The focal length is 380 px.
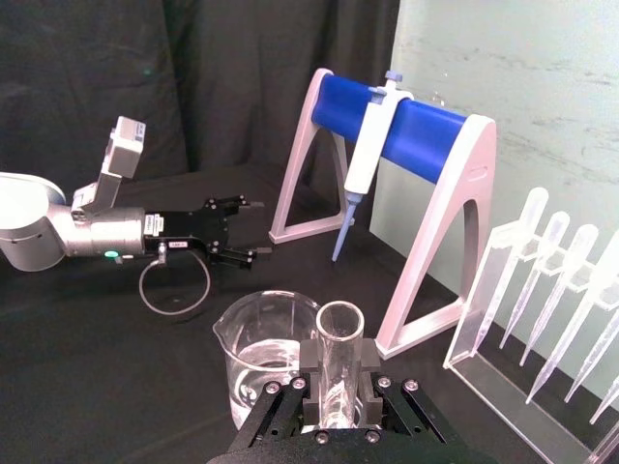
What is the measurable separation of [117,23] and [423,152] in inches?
23.82

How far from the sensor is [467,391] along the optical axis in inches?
16.44

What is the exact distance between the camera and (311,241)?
0.662 meters

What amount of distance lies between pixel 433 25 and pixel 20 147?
861 millimetres

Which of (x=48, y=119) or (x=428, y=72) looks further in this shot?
(x=428, y=72)

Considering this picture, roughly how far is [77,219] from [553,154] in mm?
737

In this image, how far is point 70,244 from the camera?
411 mm

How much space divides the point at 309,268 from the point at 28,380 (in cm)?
37.3

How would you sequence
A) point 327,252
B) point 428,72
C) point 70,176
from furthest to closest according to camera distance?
point 428,72 → point 70,176 → point 327,252

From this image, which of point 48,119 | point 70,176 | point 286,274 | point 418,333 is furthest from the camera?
point 70,176

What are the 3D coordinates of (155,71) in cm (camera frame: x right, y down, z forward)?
(-29.8, -31.4, 73.4)

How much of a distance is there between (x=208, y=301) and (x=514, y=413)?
0.383 metres

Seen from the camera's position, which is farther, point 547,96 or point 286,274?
point 547,96

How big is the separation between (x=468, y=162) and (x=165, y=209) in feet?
1.887

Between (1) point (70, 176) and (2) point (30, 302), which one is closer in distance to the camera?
(2) point (30, 302)

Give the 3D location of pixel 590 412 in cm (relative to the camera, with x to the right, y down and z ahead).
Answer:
(30.1, 19.2, 40.4)

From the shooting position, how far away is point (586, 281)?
0.974 feet

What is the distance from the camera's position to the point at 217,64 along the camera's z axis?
0.791 metres

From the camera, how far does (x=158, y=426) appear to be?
366 mm

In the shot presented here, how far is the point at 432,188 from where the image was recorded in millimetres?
914

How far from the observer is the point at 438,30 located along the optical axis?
802 mm

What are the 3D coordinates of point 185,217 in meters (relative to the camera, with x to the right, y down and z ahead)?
(-0.152, -0.019, 0.469)

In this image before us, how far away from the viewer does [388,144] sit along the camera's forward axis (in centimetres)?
43.8
